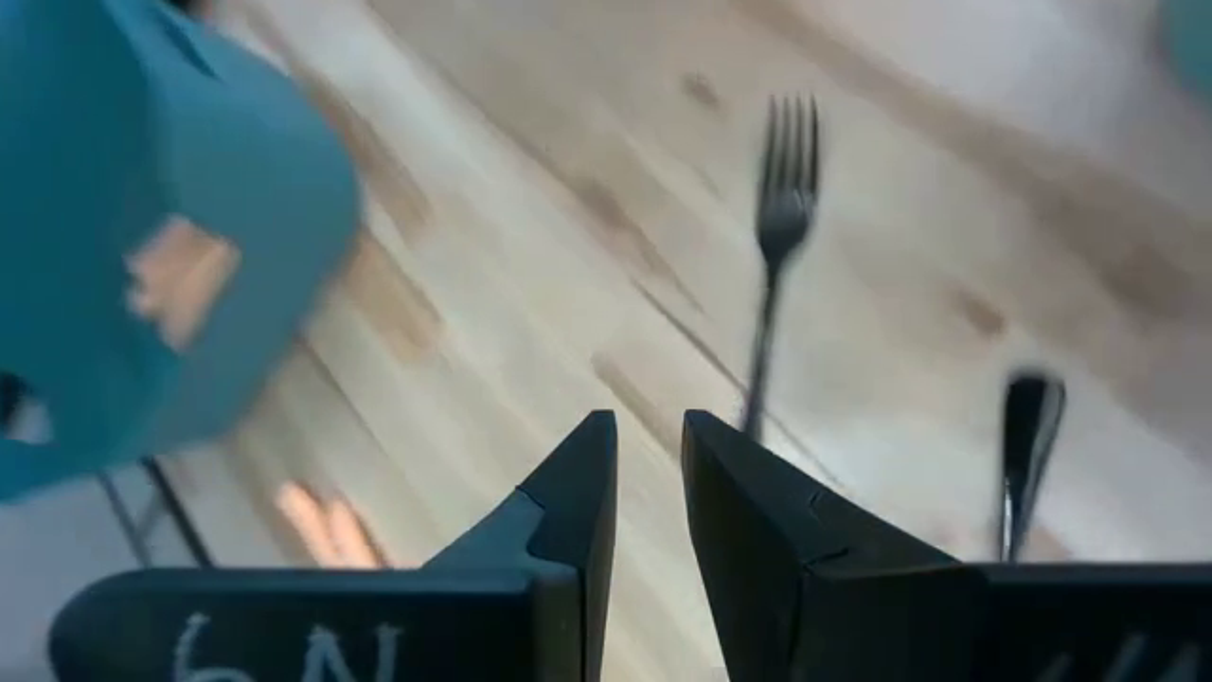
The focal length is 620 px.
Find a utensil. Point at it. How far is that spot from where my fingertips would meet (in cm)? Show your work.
Where the fingertips would meet: pixel (661, 440), depth: about 10.9 cm
Utensil: pixel (1033, 413), depth: about 21.1 cm
Ahead = object depth - fingertip depth = 21.1 - 10.9 = 10.2 cm
Right of the fingertips: about 13.9 cm
Down from the fingertips: about 0.9 cm
Straight-line distance = sqrt(ahead^2 + right^2 + down^2) = sqrt(10.2^2 + 13.9^2 + 0.9^2) = 17.3 cm
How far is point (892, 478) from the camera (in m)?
0.23
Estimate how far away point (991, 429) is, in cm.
21.7
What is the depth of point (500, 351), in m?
0.32
